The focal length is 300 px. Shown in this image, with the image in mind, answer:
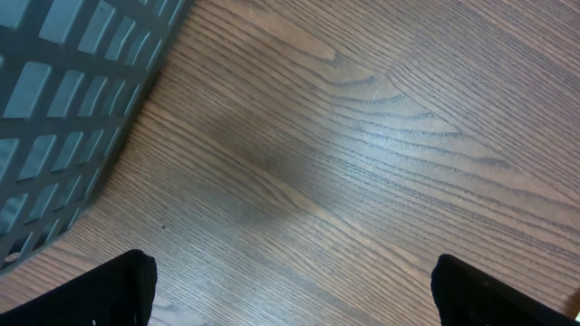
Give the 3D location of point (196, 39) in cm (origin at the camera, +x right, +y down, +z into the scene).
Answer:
(-8.4, -10.9, 25.8)

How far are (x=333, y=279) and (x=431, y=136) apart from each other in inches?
6.37

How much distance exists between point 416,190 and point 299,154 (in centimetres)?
11.3

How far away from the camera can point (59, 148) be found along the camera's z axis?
0.165m

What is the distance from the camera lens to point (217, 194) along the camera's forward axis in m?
0.275

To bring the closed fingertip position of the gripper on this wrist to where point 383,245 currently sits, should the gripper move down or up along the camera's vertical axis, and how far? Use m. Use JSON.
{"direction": "down", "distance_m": 0.044}

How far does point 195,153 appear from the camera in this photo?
27.0 centimetres

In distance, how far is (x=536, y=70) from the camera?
0.839ft

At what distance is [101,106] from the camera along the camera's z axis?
0.602 feet

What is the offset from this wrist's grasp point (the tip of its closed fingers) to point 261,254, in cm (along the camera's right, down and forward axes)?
(-2.8, 5.3, 18.6)

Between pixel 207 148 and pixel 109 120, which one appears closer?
pixel 109 120

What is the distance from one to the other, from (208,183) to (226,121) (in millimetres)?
59

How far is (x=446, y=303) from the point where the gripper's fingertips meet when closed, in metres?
0.049

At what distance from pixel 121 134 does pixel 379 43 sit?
232 mm

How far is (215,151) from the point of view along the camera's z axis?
0.270m

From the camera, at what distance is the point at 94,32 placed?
0.471ft

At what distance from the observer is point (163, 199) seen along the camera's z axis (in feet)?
0.906

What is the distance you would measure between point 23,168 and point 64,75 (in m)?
0.052

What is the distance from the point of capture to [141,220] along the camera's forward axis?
279 millimetres

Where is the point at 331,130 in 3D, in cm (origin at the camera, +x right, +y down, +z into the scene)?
(3.5, -2.9, 26.6)

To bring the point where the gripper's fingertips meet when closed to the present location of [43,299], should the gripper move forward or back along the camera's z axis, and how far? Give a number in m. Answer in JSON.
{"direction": "back", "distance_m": 0.033}

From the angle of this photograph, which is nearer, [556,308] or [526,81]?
[526,81]

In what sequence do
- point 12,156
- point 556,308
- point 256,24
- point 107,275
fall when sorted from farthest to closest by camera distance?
point 556,308, point 256,24, point 12,156, point 107,275

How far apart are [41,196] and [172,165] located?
108 mm

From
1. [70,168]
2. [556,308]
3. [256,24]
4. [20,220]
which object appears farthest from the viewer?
[556,308]

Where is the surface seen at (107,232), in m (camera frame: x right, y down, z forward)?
(-0.178, 0.066, 0.281)

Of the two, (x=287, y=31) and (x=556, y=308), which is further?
(x=556, y=308)
